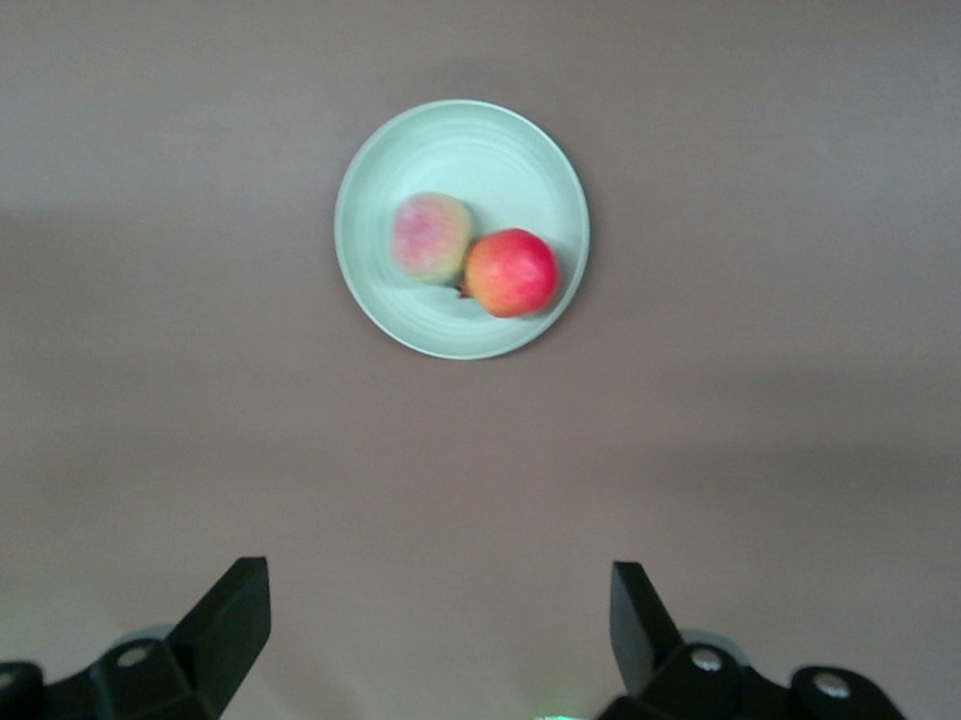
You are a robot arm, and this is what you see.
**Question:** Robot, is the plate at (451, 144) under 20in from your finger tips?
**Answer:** Yep.

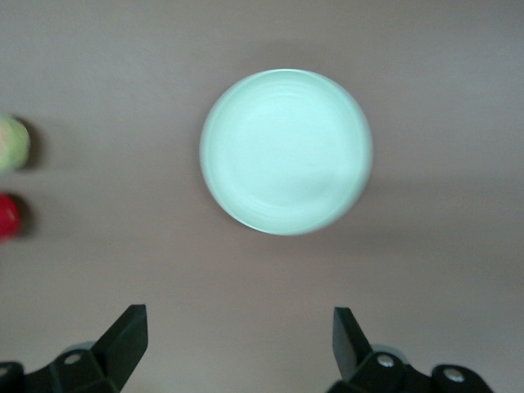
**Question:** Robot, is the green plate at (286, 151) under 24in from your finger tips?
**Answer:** Yep.

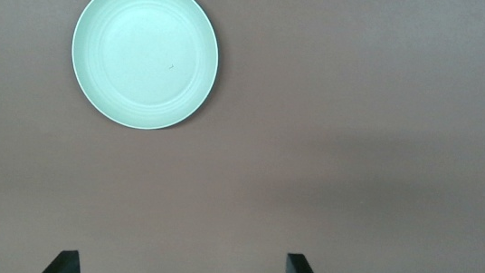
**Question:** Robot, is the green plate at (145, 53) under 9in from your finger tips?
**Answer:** Nope.

